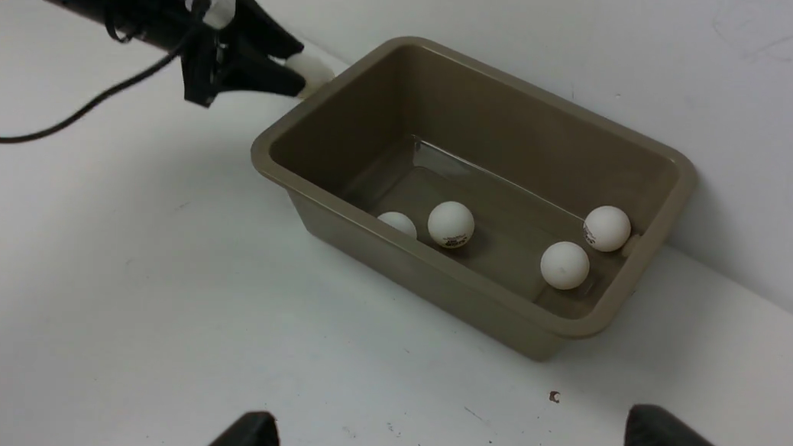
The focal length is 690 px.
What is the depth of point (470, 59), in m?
0.63
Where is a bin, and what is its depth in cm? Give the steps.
Position in the image: (417, 273)
Edges: (319, 92), (641, 276)
Size in pixels = sqrt((641 - 319)^2 + (276 - 92)^2) = 371 px
True size ≈ 30.6 cm
Distance = focal length * true size / size in pixels = 690 * 30.6 / 371 = 56.9 cm
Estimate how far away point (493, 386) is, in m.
0.53
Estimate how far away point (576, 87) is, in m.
0.61
